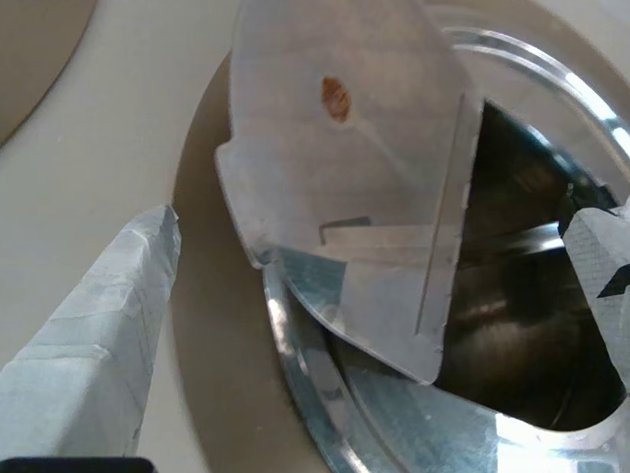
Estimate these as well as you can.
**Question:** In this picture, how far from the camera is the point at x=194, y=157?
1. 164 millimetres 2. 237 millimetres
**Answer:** 1

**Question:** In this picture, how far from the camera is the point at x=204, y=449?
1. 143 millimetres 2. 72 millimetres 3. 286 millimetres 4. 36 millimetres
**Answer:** 1

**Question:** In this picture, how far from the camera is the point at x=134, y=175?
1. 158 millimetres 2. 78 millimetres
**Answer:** 1

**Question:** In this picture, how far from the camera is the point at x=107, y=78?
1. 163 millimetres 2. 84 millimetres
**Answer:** 1

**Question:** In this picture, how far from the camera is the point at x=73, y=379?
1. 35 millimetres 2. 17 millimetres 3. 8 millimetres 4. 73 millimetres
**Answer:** 4

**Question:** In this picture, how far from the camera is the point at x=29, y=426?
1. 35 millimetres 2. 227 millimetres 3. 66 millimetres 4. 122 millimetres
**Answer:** 3

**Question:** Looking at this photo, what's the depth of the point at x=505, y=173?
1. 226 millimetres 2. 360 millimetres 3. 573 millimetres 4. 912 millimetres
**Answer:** 1

